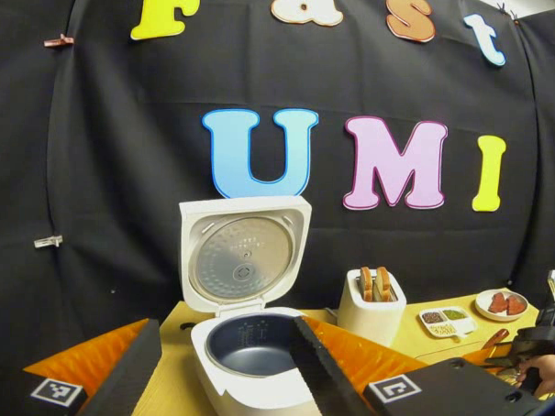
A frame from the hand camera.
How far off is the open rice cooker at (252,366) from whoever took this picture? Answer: I'd estimate 19.6 in.
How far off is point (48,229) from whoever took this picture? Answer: I'd estimate 27.2 in.
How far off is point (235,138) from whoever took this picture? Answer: I'd estimate 31.1 in.
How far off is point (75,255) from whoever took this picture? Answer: I'd estimate 30.1 in.
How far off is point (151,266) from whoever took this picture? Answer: I'd estimate 33.5 in.
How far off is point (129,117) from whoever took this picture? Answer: I'd estimate 29.1 in.
